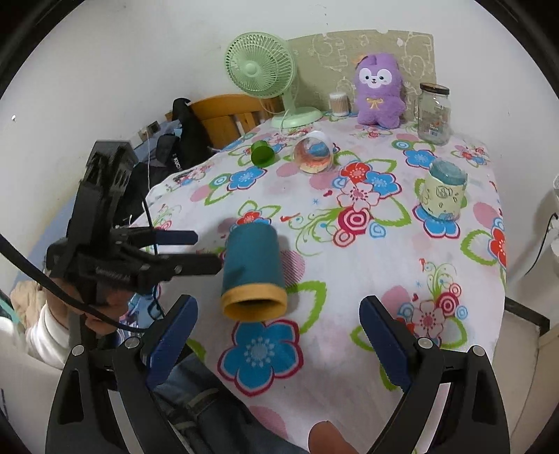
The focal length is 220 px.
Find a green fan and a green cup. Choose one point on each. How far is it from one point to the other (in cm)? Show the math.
Green fan: at (266, 73), depth ~ 44.4 cm
Green cup: at (262, 154), depth ~ 44.9 cm
Gap across the image ~ 24.8 cm
Depth gap = 44.9 - 44.4 = 0.5 cm
Distance = sqrt(gap across the image**2 + depth gap**2) = sqrt(24.8**2 + 0.5**2) = 24.8 cm
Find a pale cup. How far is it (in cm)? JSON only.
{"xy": [441, 192], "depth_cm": 20.9}
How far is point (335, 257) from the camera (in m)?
0.25
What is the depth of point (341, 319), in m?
0.20
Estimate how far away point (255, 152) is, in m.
0.43
